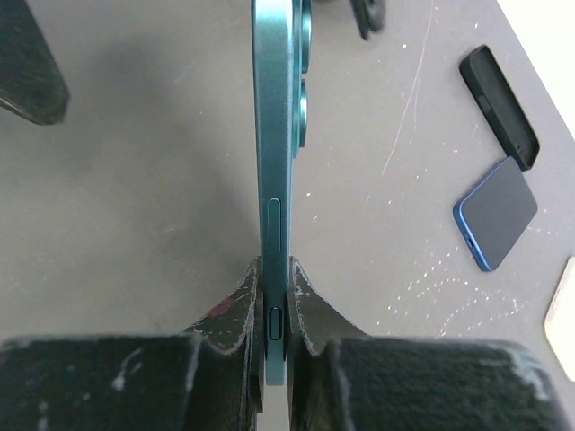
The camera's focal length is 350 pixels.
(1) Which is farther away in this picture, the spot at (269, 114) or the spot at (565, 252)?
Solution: spot at (565, 252)
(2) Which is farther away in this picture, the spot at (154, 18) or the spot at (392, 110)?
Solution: spot at (392, 110)
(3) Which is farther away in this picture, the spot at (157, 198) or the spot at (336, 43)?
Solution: spot at (336, 43)
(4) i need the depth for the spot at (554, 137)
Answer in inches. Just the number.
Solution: 20.3
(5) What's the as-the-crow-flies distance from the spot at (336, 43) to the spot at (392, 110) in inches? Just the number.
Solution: 2.9
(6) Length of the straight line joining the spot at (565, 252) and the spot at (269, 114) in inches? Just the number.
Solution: 20.1
